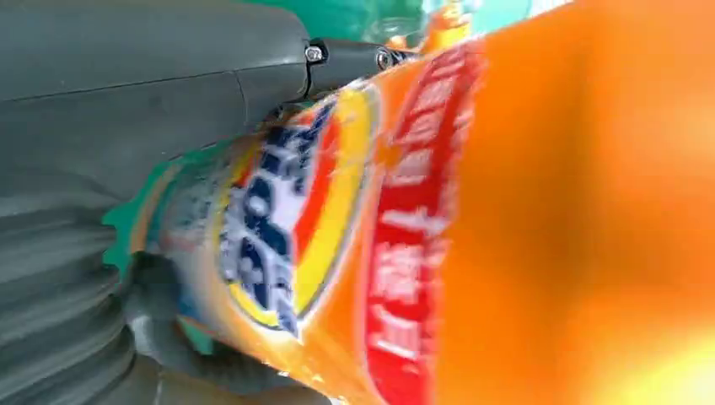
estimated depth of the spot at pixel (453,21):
41.4 cm
